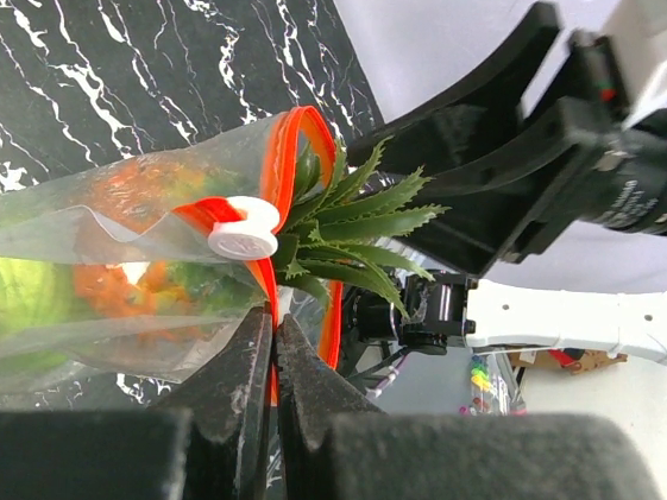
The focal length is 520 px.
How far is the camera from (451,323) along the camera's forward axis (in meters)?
0.540

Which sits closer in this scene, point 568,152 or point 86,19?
point 568,152

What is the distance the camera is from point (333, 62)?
664mm

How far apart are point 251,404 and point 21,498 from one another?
51 mm

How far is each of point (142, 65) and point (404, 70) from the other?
40.5 cm

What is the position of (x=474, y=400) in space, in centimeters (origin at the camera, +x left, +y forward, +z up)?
(-23.1, 87.3, -25.0)

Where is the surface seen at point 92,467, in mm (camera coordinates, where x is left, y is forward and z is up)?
(15, 30, -14)

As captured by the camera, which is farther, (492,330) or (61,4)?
(492,330)

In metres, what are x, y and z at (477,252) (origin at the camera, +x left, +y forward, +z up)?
(-0.071, 0.265, -0.001)

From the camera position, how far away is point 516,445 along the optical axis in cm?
3.4

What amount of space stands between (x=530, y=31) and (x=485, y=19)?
460 mm

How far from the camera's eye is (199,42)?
489 millimetres

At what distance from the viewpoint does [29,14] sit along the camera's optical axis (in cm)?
35.9

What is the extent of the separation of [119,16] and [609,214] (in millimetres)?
397

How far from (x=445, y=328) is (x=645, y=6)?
1.265 ft

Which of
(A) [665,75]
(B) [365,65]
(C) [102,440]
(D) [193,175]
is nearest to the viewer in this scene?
(C) [102,440]

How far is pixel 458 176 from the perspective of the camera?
23.1 cm

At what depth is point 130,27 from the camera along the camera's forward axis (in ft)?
1.401

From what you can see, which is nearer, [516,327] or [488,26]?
[516,327]

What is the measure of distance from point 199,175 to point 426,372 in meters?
0.669

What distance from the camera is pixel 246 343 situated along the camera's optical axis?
110mm

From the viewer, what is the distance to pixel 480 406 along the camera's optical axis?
86.6cm

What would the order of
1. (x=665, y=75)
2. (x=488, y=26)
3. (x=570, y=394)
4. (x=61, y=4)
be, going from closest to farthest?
(x=665, y=75), (x=61, y=4), (x=488, y=26), (x=570, y=394)
